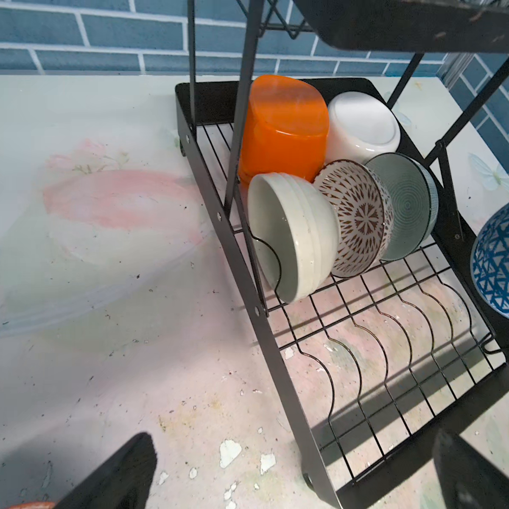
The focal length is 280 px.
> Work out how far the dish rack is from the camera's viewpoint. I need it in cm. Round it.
33 cm
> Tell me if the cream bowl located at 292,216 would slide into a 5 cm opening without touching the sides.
No
